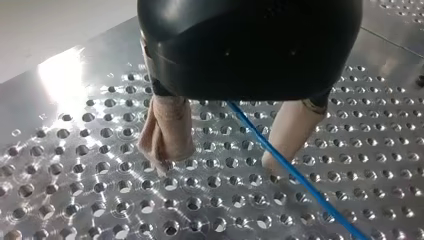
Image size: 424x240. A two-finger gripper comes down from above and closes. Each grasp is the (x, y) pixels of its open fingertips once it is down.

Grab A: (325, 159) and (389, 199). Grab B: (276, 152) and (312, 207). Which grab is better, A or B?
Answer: B

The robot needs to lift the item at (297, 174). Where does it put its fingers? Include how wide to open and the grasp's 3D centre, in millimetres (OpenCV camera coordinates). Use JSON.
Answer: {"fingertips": [[279, 170], [343, 215]], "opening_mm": 48, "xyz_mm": [62, 41, 199]}

